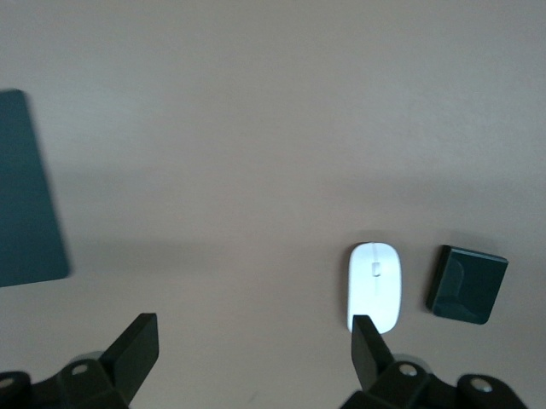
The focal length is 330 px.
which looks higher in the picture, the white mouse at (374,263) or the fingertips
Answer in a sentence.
The white mouse at (374,263) is higher in the picture.
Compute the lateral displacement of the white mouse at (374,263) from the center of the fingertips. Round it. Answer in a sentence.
Lining my fingers up with the white mouse at (374,263) takes a sideways move of 5in right.
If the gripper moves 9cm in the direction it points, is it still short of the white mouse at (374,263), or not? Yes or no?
yes
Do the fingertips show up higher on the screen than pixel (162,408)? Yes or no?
Yes.
